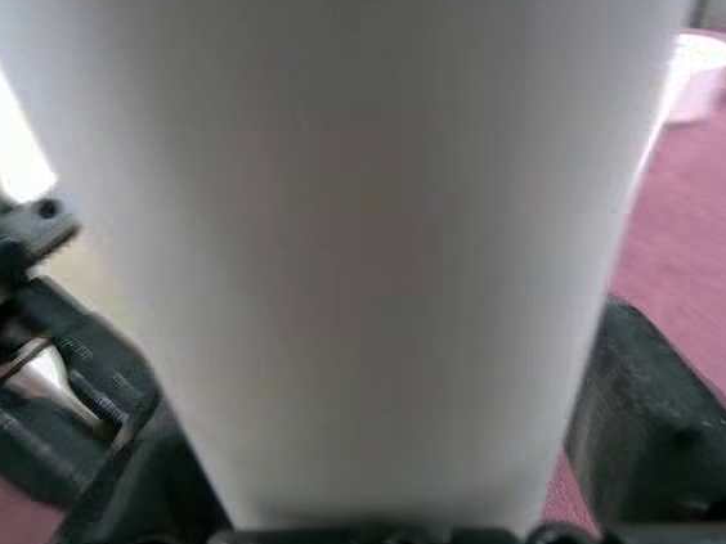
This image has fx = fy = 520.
Q: The surface at 690,314 or the surface at 209,61: which one is farther away from the camera?
A: The farther one is the surface at 690,314.
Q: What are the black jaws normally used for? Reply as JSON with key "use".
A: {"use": "gripping objects"}
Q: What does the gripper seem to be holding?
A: It seems to be holding a large, smooth, whitish object with tapered sides.
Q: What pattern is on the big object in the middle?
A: None visible, it looks plain
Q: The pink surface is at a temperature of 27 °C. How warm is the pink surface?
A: The pink surface is at 27 °C.
